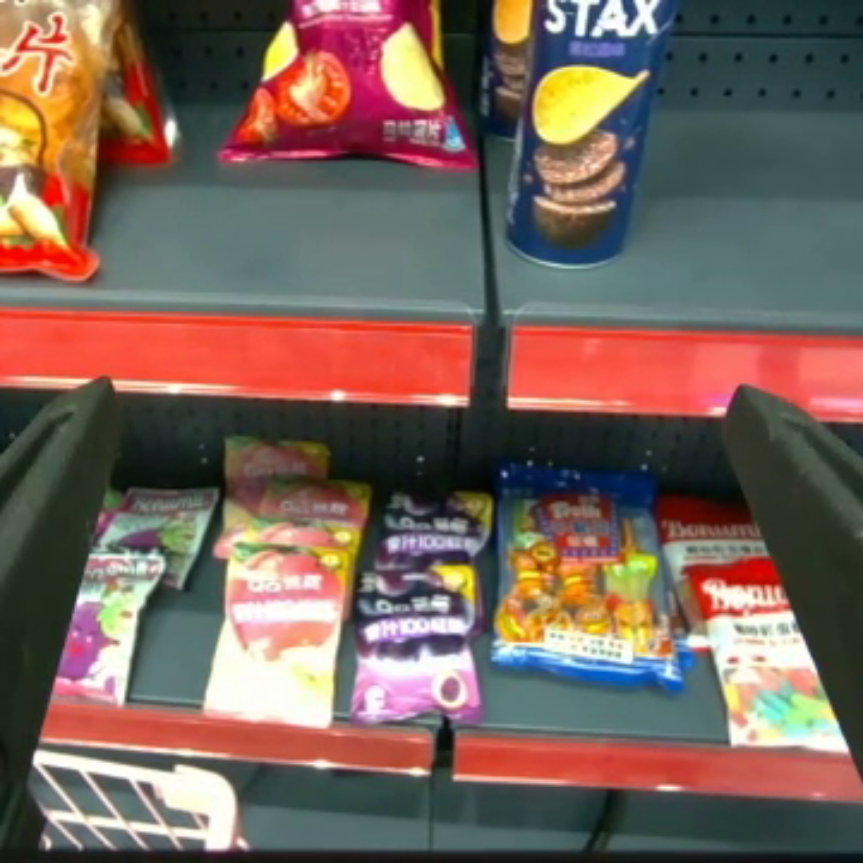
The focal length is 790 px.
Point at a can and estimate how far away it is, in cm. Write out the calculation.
Position in the image: (590, 39)
Edges: (520, 120), (644, 137)
Span in pixels = √((644 − 520)² + (137 − 120)²) = 125 px
Actual span ≈ 6.0 cm
Depth = focal length × actual span ÷ span in pixels = 790 × 6.0 ÷ 125 = 37.9 cm
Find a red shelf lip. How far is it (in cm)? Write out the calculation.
Position in the image: (212, 355)
Edges: (36, 386), (39, 309)
Span in pixels = √((39 − 36)² + (386 − 309)²) = 77 px
Actual span ≈ 4.0 cm
Depth = focal length × actual span ÷ span in pixels = 790 × 4.0 ÷ 77 = 41.0 cm
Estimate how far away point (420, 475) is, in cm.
86.3
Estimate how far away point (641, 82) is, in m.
0.366
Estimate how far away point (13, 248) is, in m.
0.417
